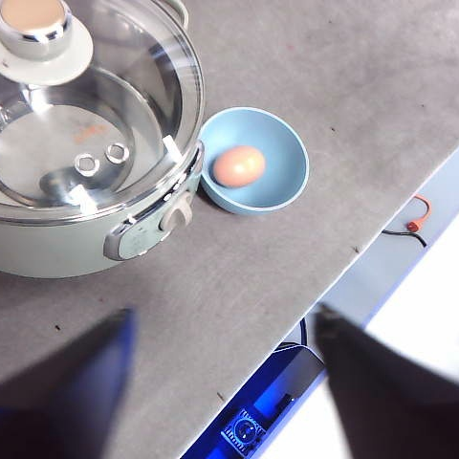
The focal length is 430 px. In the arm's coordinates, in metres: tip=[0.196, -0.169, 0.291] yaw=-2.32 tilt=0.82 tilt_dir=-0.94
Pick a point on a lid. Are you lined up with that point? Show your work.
Lid: at (58, 114)
Where the gripper would land if it went straight down: (161, 396)
Offset right in the picture ≈ -0.118 m
Offset up in the picture ≈ 0.253 m
Picture right, in the arm's axes = (cos(yaw), sin(yaw)) = (cos(-2.32), sin(-2.32)) = (-0.681, -0.732)
Picture up, in the arm's axes = (-sin(yaw), cos(yaw)) = (0.732, -0.681)
Move = offset right × picture right + offset up × picture up = -0.118 × (-0.681, -0.732) + 0.253 × (0.732, -0.681) = (0.266, -0.086) m
Target = tip + move = (0.196, -0.169) + (0.266, -0.086) = (0.462, -0.255) m
Length of the move = √(0.266² + (-0.086)²) = 0.280 m
Lined up (within 0.02 m)? 0.280 ≥ 0.02, so no
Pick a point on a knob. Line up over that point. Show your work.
Knob: at (32, 28)
Where the gripper would land if it went straight down: (161, 396)
Offset right in the picture ≈ -0.107 m
Offset up in the picture ≈ 0.203 m
Picture right, in the arm's axes = (cos(yaw), sin(yaw)) = (cos(-2.32), sin(-2.32)) = (-0.681, -0.732)
Picture up, in the arm's axes = (-sin(yaw), cos(yaw)) = (0.732, -0.681)
Move = offset right × picture right + offset up × picture up = -0.107 × (-0.681, -0.732) + 0.203 × (0.732, -0.681) = (0.221, -0.060) m
Target = tip + move = (0.196, -0.169) + (0.221, -0.060) = (0.417, -0.229) m
Length of the move = √(0.221² + (-0.060)²) = 0.229 m
Lined up before moving (within 0.02 m)? 0.229 ≥ 0.02, so no
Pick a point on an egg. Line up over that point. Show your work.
Egg: at (241, 164)
Where the gripper would land if it went straight down: (161, 396)
Offset right in the picture ≈ 0.065 m
Offset up in the picture ≈ 0.222 m
Picture right, in the arm's axes = (cos(yaw), sin(yaw)) = (cos(-2.32), sin(-2.32)) = (-0.681, -0.732)
Picture up, in the arm's axes = (-sin(yaw), cos(yaw)) = (0.732, -0.681)
Move = offset right × picture right + offset up × picture up = 0.065 × (-0.681, -0.732) + 0.222 × (0.732, -0.681) = (0.118, -0.199) m
Target = tip + move = (0.196, -0.169) + (0.118, -0.199) = (0.314, -0.368) m
Length of the move = √(0.118² + (-0.199)²) = 0.231 m
Lined up before moving (within 0.02 m)? 0.231 ≥ 0.02, so no
